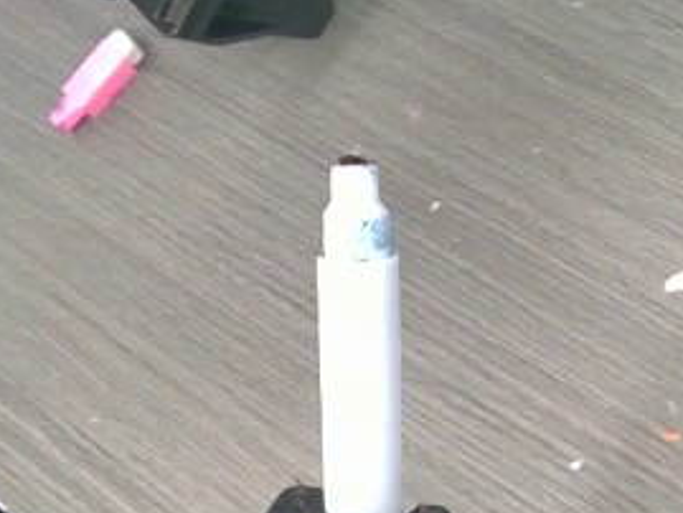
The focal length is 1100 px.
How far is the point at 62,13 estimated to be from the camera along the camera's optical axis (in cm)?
43.1

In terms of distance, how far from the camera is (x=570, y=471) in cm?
32.5

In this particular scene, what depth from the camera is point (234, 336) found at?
1.231ft

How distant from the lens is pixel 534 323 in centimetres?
34.0

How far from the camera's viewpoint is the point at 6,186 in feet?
1.388

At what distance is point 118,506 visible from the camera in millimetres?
376

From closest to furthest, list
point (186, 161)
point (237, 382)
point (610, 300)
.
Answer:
point (610, 300), point (237, 382), point (186, 161)

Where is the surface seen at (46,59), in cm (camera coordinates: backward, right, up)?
(-42.9, -11.0, 7.2)

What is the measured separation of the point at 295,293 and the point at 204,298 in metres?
0.034

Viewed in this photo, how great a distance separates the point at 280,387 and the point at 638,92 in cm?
14.8

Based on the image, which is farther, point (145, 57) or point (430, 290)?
point (145, 57)

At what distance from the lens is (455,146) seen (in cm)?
36.3

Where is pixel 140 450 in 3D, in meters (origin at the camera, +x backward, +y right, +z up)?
(-0.378, -0.069, -0.068)

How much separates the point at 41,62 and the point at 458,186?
0.173m

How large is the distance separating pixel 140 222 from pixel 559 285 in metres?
0.152

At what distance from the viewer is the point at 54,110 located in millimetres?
422

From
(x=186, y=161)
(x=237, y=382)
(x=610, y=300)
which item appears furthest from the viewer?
(x=186, y=161)

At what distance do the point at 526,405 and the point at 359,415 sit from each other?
222 mm

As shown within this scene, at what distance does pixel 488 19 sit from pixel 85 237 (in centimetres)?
16.2

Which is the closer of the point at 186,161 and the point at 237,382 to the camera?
the point at 237,382

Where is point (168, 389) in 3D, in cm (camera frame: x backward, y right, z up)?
(-38.0, -5.9, -4.7)

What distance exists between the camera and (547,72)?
1.174 ft

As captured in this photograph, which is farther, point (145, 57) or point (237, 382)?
point (145, 57)
